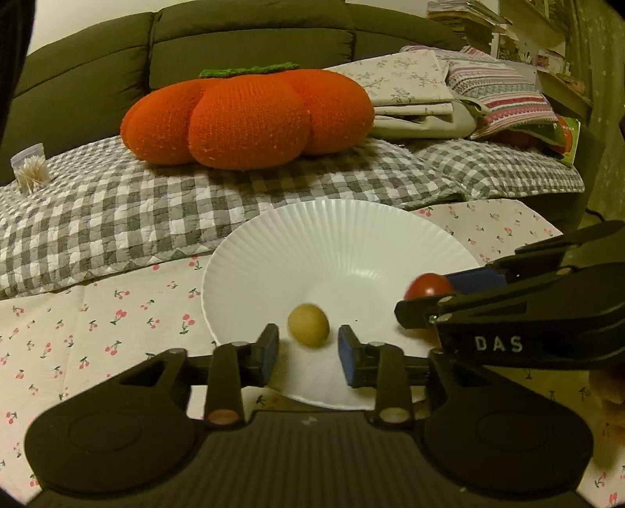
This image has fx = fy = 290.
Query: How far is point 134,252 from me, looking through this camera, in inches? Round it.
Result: roughly 10 inches
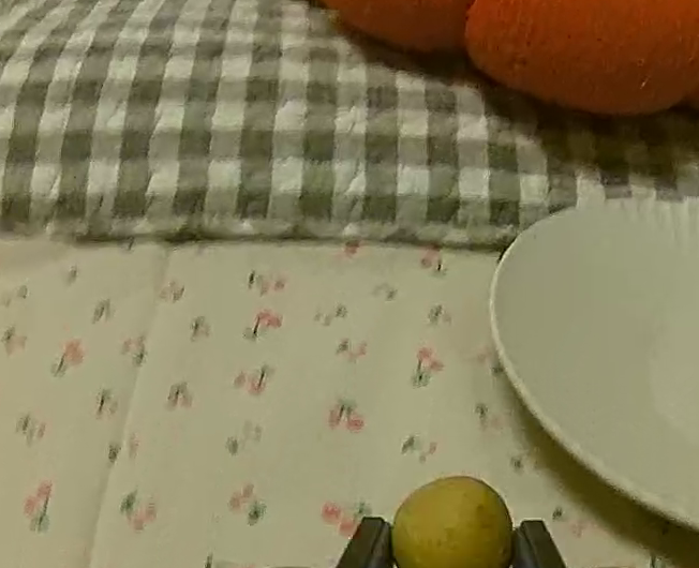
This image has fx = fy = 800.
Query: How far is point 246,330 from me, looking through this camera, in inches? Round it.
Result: roughly 14 inches
